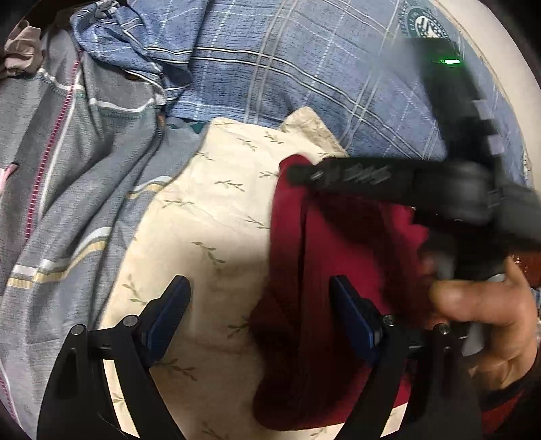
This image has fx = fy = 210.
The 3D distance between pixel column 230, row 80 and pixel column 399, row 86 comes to 252 mm.
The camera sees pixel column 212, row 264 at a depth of 128 mm.
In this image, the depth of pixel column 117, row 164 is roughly 151 mm.
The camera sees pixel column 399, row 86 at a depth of 215 mm.
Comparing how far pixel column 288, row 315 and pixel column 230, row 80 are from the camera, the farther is pixel column 230, row 80.
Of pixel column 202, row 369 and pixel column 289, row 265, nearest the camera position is pixel column 202, row 369.
